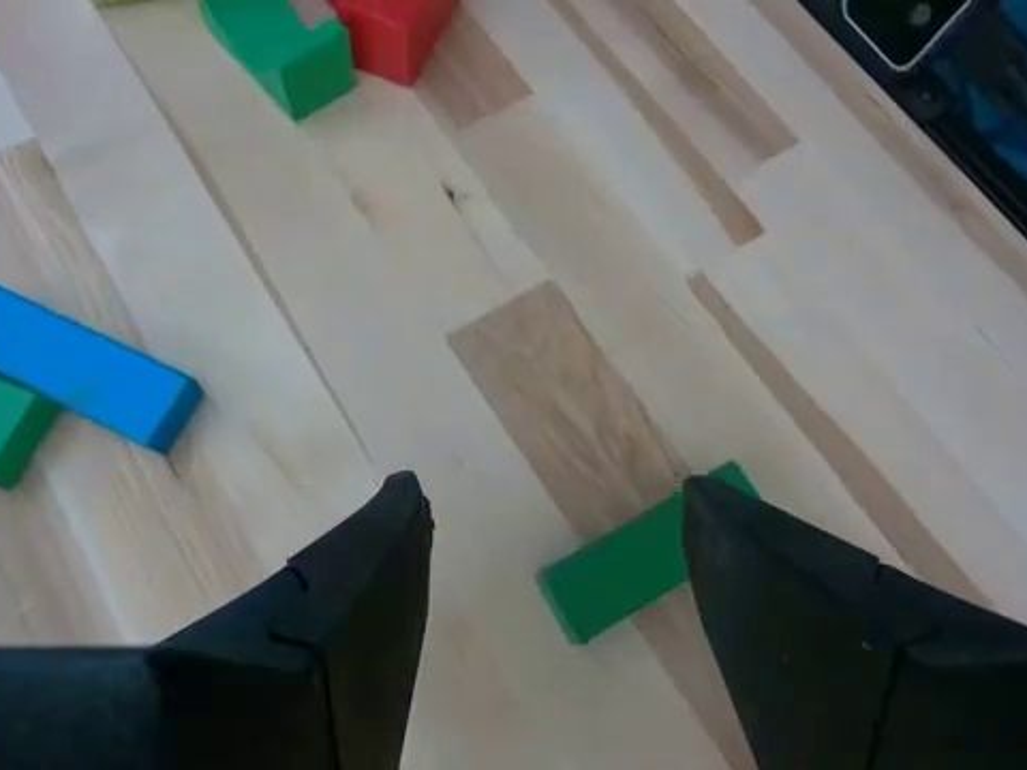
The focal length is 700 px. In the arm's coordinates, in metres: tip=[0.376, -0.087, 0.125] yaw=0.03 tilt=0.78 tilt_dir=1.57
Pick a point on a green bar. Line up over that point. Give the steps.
Green bar: pixel (649, 561)
Spot straight below the gripper: (516, 611)
Offset right in the image ≈ 0.039 m
Offset up in the image ≈ 0.013 m
Image right, in the arm's axes = (cos(yaw), sin(yaw)) = (cos(0.03), sin(0.03)) = (1.000, 0.030)
Image up, in the arm's axes = (-sin(yaw), cos(yaw)) = (-0.030, 1.000)
Move = offset right × image right + offset up × image up = 0.039 × (1.000, 0.030) + 0.013 × (-0.030, 1.000) = (0.039, 0.014) m
Target = tip + move = (0.376, -0.087) + (0.039, 0.014) = (0.415, -0.073) m
Distance to move = √(0.039² + 0.014²) = 0.041 m
Lined up to begin with (within 0.02 m)? 0.041 ≥ 0.02, so no
